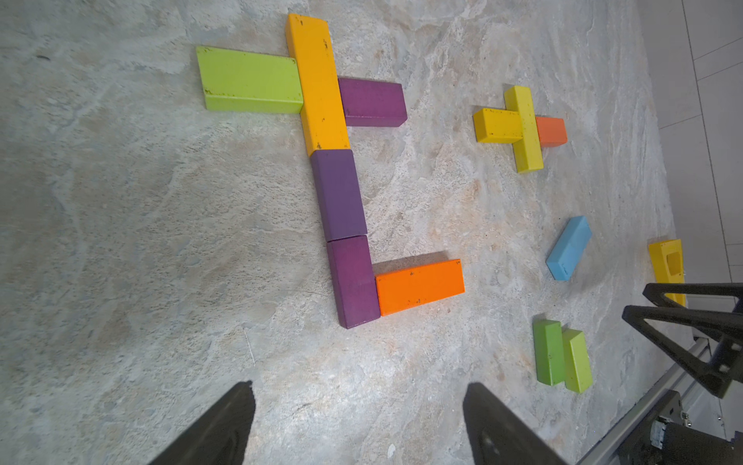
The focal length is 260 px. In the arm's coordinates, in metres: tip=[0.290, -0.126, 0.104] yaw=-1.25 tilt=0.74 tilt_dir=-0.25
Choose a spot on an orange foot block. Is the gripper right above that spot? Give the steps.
Orange foot block: at (408, 288)
Going straight down, the gripper lands at: (301, 342)
Error right in the picture ≈ 0.077 m
Error up in the picture ≈ 0.033 m
Picture right, in the arm's axes = (cos(yaw), sin(yaw)) = (cos(-1.25), sin(-1.25)) = (0.315, -0.949)
Picture up, in the arm's axes = (-sin(yaw), cos(yaw)) = (0.949, 0.315)
Move = error right × picture right + error up × picture up = 0.077 × (0.315, -0.949) + 0.033 × (0.949, 0.315) = (0.056, -0.063) m
Target = tip + move = (0.290, -0.126) + (0.056, -0.063) = (0.346, -0.189) m
Length of the move = √(0.056² + (-0.063)²) = 0.084 m
Lined up (within 0.02 m)? 0.084 ≥ 0.02, so no
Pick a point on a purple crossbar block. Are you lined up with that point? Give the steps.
Purple crossbar block: at (334, 167)
Going straight down, the gripper lands at: (301, 342)
Error right in the picture ≈ 0.014 m
Error up in the picture ≈ 0.111 m
Picture right, in the arm's axes = (cos(yaw), sin(yaw)) = (cos(-1.25), sin(-1.25)) = (0.315, -0.949)
Picture up, in the arm's axes = (-sin(yaw), cos(yaw)) = (0.949, 0.315)
Move = error right × picture right + error up × picture up = 0.014 × (0.315, -0.949) + 0.111 × (0.949, 0.315) = (0.110, 0.022) m
Target = tip + move = (0.290, -0.126) + (0.110, 0.022) = (0.400, -0.104) m
Length of the move = √(0.110² + 0.022²) = 0.112 m
Lined up (within 0.02 m)? 0.112 ≥ 0.02, so no
